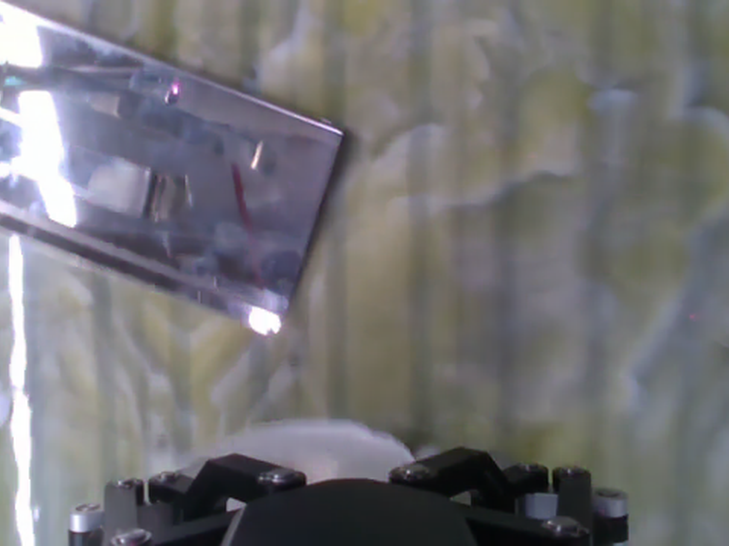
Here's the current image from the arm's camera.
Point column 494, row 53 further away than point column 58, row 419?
No
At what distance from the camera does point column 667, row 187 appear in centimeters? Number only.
31
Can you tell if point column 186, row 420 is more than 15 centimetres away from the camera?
Yes
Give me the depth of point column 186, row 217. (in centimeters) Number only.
33
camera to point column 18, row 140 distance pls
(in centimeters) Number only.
25
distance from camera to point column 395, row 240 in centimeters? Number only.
32
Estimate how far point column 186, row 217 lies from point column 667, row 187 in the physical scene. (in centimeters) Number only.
22
